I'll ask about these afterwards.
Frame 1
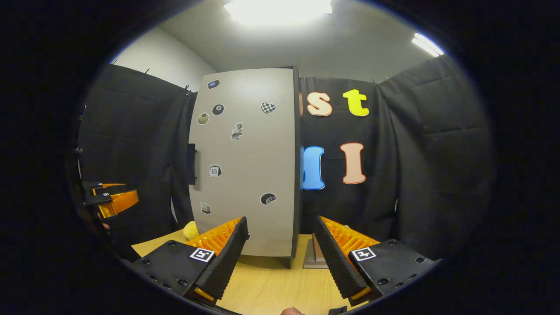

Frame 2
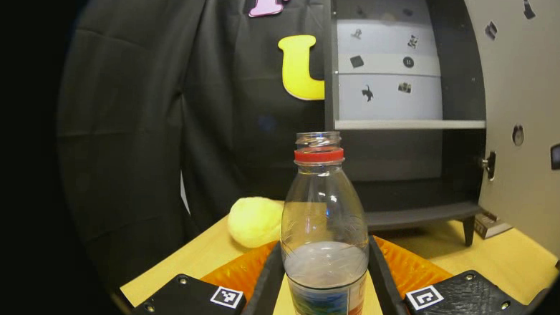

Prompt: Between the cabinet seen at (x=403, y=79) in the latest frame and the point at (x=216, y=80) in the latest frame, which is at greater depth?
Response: the point at (x=216, y=80) in the latest frame

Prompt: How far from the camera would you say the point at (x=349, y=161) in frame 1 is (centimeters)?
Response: It's 82.7 cm away.

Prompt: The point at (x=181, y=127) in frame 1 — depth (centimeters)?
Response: Close to 76.5 cm.

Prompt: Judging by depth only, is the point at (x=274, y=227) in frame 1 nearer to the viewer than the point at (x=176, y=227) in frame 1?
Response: yes

